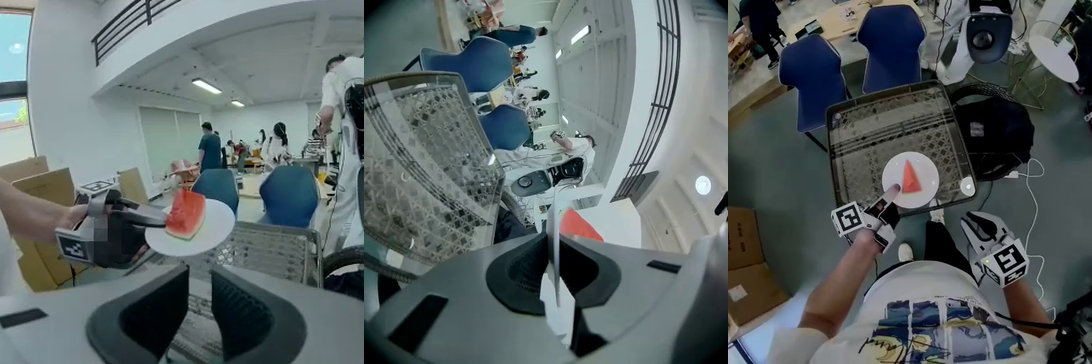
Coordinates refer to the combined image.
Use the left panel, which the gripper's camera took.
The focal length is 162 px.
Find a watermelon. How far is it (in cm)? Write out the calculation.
Position in the image: (186, 213)
Opposite edges: (178, 236), (194, 193)
Span in the image = √((194 - 178)² + (236 - 193)²) = 46 px
Actual span ≈ 7.4 cm
Depth = focal length × actual span / span in the image = 162 × 7.4 / 46 = 26.1 cm
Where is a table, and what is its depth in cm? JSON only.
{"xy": [273, 247], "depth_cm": 60.5}
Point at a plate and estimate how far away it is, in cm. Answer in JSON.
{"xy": [203, 233], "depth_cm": 24.7}
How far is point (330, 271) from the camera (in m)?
0.573
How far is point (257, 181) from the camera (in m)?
2.154
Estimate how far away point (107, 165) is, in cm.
319.1
